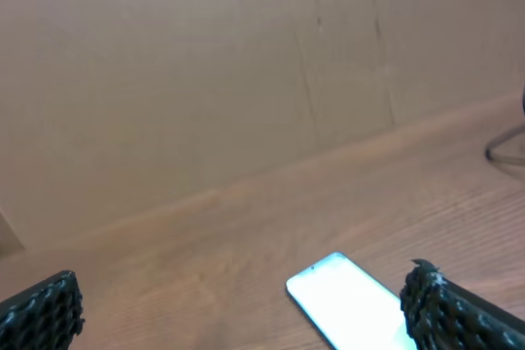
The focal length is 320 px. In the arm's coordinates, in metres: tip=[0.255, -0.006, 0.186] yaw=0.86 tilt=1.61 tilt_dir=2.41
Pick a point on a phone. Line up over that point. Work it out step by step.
Phone: pixel (341, 296)
Going straight down, the gripper lands: below the picture
Error right in the picture ≈ 0.054 m
Error up in the picture ≈ 0.158 m
Picture right, in the arm's axes = (cos(yaw), sin(yaw)) = (cos(0.86), sin(0.86)) = (0.652, 0.758)
Picture up, in the arm's axes = (-sin(yaw), cos(yaw)) = (-0.758, 0.652)
Move = error right * picture right + error up * picture up = 0.054 * (0.652, 0.758) + 0.158 * (-0.758, 0.652) = (-0.085, 0.144) m
New position = tip + move = (0.255, -0.006) + (-0.085, 0.144) = (0.170, 0.138) m
Length of the move = sqrt((-0.085)^2 + 0.144^2) = 0.167 m
Lined up before moving (within 0.02 m)? 0.167 >= 0.02, so no
